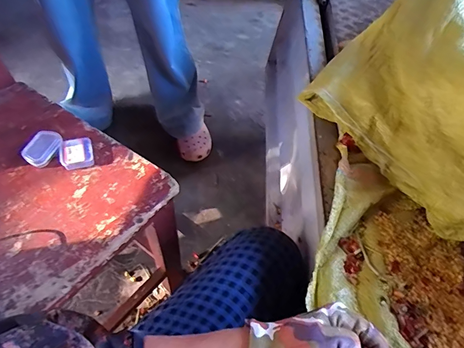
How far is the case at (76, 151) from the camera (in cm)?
55.6
